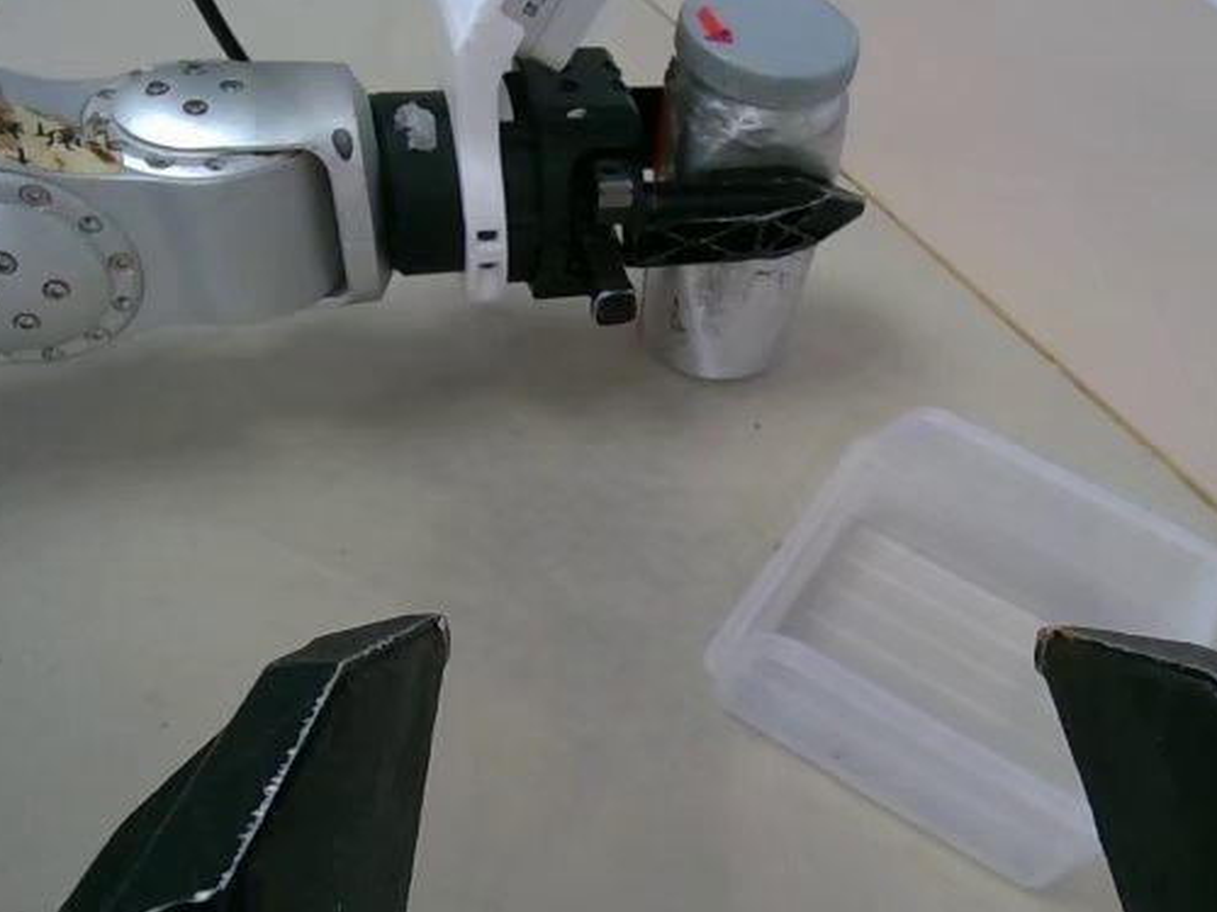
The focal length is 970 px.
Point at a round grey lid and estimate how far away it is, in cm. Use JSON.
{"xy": [767, 44], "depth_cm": 25.3}
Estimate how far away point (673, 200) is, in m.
0.262
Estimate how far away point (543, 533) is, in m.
0.282
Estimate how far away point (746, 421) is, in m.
0.323
